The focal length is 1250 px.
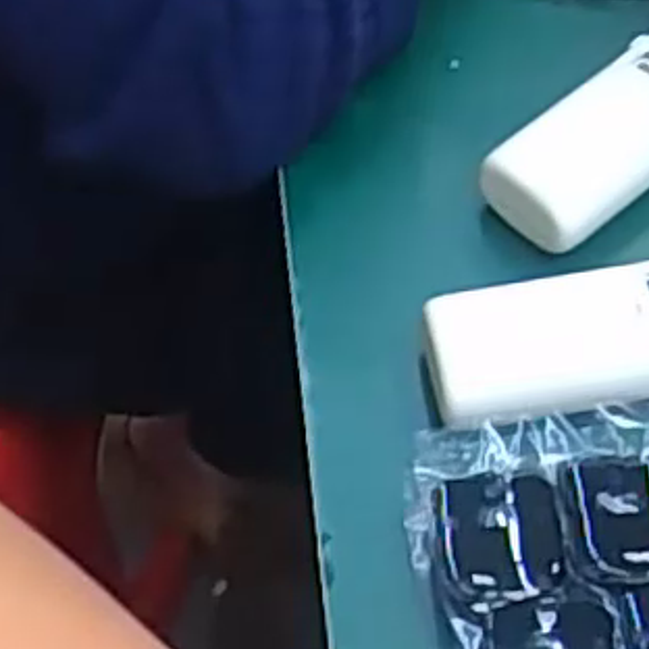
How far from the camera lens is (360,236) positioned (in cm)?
52.6

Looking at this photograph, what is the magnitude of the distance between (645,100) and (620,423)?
130mm

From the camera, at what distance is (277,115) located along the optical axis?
1.541ft

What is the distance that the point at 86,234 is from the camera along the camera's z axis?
1.739ft

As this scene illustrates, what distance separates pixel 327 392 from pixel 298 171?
0.331 feet

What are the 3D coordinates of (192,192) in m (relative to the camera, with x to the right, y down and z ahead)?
(-0.053, -0.053, 0.505)

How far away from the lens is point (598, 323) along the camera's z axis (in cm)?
39.1

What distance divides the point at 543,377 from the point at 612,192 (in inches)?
3.42

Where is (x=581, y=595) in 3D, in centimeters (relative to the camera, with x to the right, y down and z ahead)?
(7.2, 7.6, 34.7)

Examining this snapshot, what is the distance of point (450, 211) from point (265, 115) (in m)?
0.100

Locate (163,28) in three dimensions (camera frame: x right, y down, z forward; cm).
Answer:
(-5.6, -10.3, 43.9)

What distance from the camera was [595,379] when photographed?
385mm

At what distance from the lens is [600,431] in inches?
15.03

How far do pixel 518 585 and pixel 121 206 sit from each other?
0.247m

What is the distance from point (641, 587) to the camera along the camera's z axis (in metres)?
0.346

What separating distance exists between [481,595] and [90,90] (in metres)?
0.240

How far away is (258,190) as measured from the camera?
50.6cm

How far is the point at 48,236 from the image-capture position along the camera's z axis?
53.7 cm
